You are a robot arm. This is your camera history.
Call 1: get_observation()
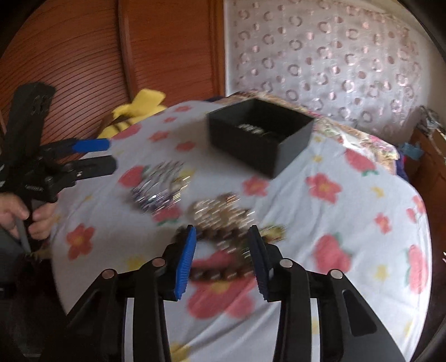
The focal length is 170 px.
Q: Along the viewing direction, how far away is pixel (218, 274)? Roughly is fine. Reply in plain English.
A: Approximately 13 centimeters.
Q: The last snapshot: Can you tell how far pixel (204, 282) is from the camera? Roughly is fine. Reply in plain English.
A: Its depth is about 13 centimeters.
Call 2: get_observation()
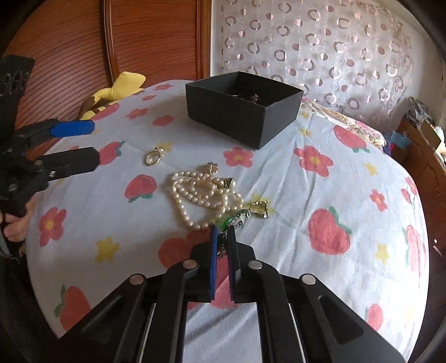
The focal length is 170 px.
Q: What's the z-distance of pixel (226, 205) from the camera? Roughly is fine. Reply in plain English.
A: It's about 14 centimeters away.
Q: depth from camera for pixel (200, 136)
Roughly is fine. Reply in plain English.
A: That's 21 centimeters.
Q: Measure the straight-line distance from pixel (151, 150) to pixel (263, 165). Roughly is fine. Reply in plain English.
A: I get 13 centimeters.
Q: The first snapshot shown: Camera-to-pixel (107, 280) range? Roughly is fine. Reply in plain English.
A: Estimated at 6 centimeters.
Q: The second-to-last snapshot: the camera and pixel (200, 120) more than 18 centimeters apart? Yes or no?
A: yes
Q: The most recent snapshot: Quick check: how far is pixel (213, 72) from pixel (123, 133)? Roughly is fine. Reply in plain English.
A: About 227 centimeters apart.
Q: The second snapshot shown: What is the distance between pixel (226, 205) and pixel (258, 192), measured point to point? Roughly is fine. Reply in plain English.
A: Straight line: 3 centimeters.
